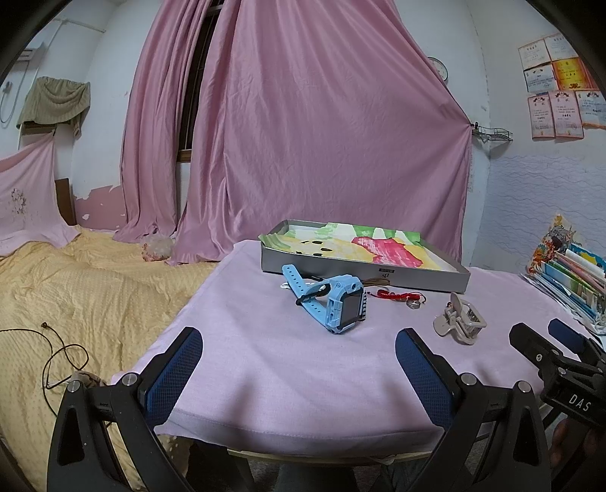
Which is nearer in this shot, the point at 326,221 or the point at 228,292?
the point at 228,292

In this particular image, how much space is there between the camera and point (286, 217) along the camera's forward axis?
1.12 meters

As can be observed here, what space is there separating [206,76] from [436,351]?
144.3cm

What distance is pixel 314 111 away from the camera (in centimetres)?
100.3

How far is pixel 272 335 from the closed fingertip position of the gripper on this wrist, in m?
0.09

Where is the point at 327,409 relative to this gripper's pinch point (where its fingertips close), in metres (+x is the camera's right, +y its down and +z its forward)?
(0.020, 0.067, 0.008)

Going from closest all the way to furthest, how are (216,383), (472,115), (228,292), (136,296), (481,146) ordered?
1. (216,383)
2. (228,292)
3. (136,296)
4. (472,115)
5. (481,146)

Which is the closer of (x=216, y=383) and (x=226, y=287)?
(x=216, y=383)

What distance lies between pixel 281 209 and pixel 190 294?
1.956 ft

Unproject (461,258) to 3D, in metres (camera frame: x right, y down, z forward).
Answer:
(1.094, -0.038, 1.303)

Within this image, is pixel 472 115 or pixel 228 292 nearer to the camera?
pixel 228 292

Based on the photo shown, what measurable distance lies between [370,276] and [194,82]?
5.067 ft

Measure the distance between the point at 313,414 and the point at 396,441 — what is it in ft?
0.21

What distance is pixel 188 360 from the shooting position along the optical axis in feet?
0.30

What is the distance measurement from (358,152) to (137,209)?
60.85 inches

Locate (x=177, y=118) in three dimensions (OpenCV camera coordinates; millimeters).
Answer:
(-749, -891, 1075)

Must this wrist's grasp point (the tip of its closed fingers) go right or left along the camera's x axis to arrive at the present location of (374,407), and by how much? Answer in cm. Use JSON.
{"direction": "right", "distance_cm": 5.5}

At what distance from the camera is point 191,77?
3.253ft

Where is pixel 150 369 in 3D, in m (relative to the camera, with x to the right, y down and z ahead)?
(-0.057, 0.040, 0.069)

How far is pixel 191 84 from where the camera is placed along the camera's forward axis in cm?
101.7

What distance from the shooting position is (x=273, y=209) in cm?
109.8

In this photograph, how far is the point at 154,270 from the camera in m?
0.94

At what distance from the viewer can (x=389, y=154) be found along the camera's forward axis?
105.2 centimetres

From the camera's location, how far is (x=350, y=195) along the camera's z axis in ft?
3.68

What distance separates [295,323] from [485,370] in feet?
0.70

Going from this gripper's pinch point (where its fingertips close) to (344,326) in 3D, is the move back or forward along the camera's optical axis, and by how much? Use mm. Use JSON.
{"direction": "forward", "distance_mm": 86}

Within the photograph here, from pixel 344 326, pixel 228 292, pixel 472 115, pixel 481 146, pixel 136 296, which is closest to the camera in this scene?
pixel 344 326
